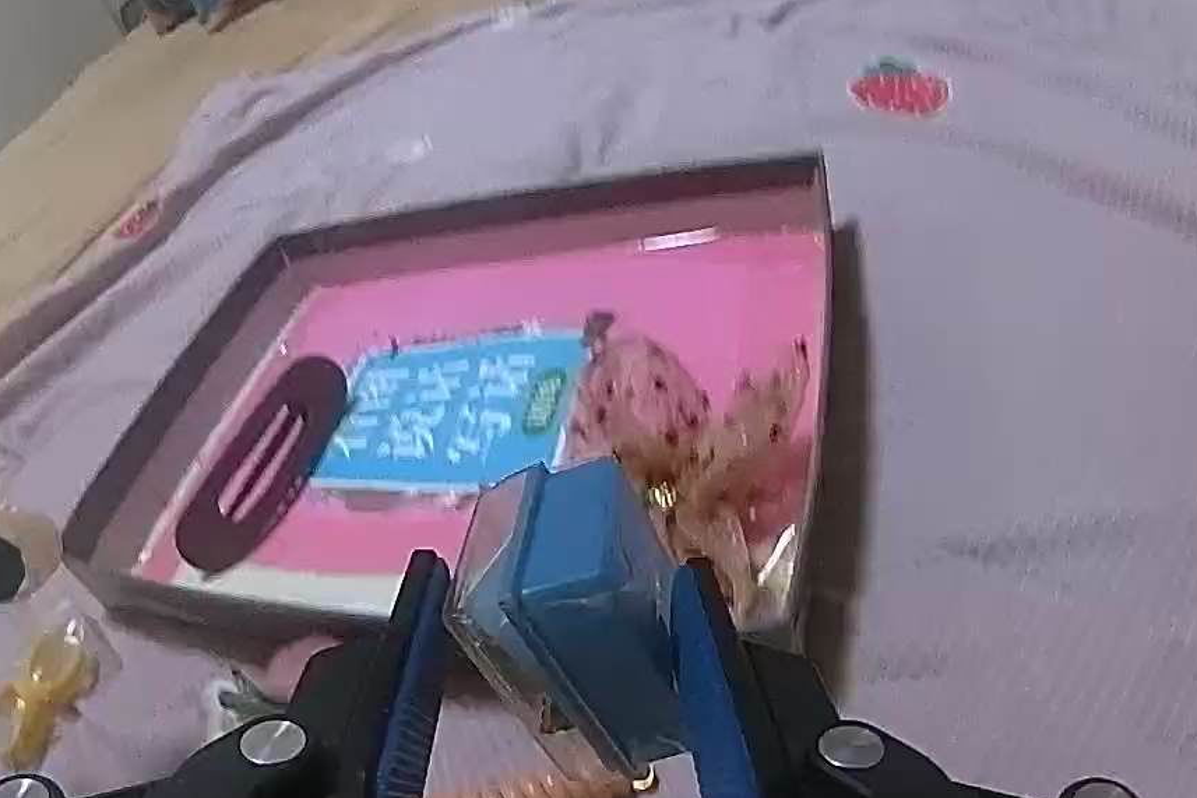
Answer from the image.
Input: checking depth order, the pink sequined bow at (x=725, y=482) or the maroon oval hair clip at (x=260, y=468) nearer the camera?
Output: The pink sequined bow
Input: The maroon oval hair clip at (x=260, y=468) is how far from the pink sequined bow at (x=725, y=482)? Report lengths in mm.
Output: 199 mm
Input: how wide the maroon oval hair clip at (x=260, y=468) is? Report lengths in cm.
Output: 3.7 cm
